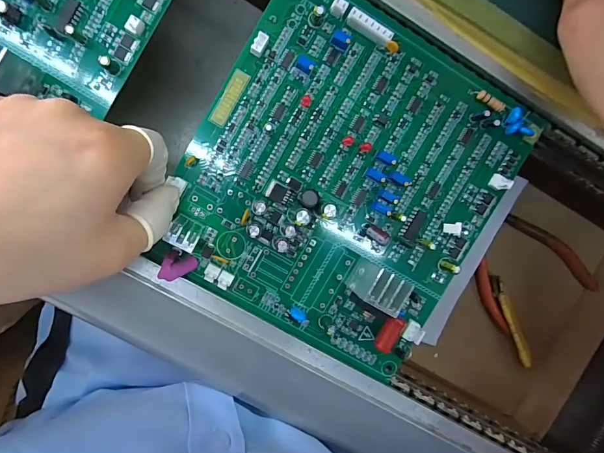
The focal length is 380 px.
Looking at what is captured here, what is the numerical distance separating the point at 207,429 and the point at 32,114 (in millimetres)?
171

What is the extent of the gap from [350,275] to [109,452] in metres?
0.153

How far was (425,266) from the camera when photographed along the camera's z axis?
9.62 inches

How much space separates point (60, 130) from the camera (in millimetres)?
133

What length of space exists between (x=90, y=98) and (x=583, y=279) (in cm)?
43.6

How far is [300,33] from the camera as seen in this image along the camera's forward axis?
216 millimetres

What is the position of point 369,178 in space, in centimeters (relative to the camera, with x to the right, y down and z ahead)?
(4.0, -2.9, 23.1)

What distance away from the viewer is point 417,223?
0.776 ft

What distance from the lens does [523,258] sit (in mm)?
407

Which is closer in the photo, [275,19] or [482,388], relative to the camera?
[275,19]

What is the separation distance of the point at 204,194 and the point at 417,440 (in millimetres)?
198

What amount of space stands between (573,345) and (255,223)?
0.338 m

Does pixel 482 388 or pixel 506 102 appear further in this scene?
pixel 482 388

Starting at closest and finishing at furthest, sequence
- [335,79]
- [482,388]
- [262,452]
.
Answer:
1. [262,452]
2. [335,79]
3. [482,388]

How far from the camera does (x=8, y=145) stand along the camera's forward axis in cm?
12.7

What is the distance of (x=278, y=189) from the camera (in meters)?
0.223

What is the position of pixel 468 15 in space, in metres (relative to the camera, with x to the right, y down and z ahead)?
(0.091, -0.116, 0.213)

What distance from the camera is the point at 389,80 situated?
0.226 meters

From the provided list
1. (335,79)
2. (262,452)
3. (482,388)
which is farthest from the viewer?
(482,388)

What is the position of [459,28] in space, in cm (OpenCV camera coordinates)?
(8.9, -11.3, 22.0)

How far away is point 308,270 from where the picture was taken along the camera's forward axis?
23.3 cm

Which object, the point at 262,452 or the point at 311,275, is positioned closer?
the point at 262,452

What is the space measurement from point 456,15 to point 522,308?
1.036 feet
